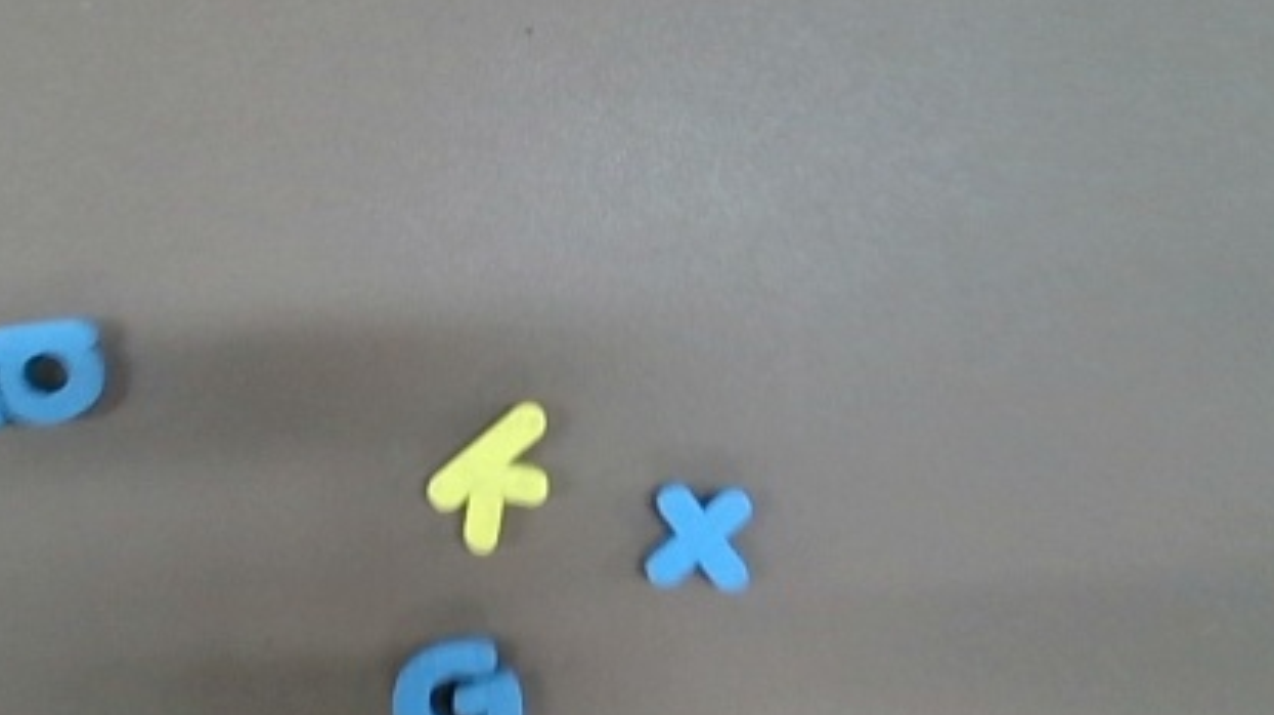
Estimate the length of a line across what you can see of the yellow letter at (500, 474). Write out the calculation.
Actual size ≈ 2.2 cm
Endpoints: (469, 443), (534, 508)
Apparent size = √((534 - 469)² + (508 - 443)²) = 92 px
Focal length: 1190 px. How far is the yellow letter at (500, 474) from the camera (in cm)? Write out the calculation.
Depth = focal length · actual size / apparent size = 1190 · 2.2 / 92 = 28.5 cm
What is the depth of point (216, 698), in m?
0.297
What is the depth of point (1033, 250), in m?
0.280
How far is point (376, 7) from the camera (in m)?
0.272
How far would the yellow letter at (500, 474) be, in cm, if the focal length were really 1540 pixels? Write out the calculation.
Depth = focal length · actual size / apparent size = 1540 · 2.2 / 92 = 36.8 cm
